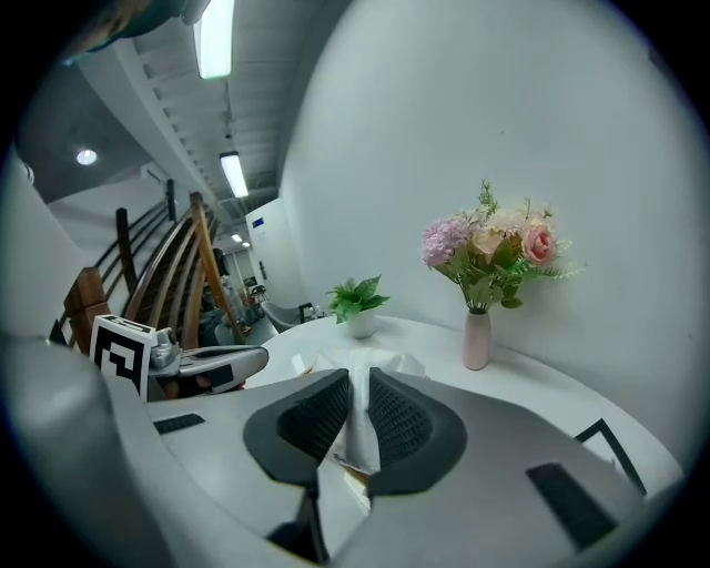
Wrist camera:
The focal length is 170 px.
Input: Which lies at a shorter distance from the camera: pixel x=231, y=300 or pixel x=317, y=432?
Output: Pixel x=317, y=432
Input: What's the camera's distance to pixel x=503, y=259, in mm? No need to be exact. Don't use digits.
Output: One hundred eighty-six millimetres
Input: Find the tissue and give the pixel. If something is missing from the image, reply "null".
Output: x=362, y=416
